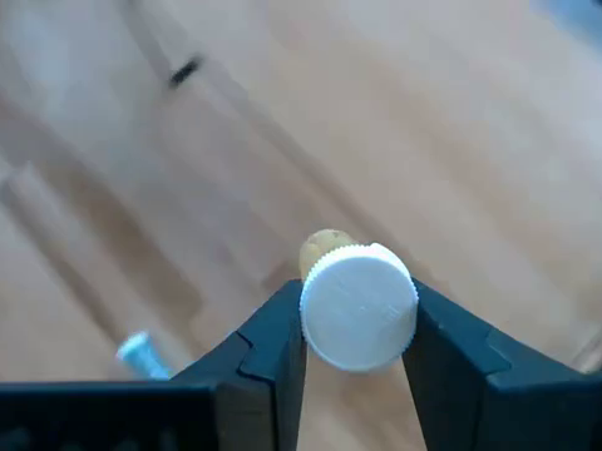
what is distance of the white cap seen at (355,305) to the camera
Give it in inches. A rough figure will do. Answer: 3
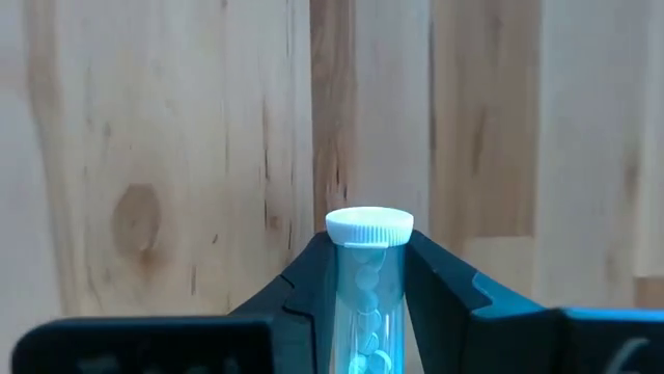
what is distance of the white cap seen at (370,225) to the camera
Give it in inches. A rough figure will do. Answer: 4
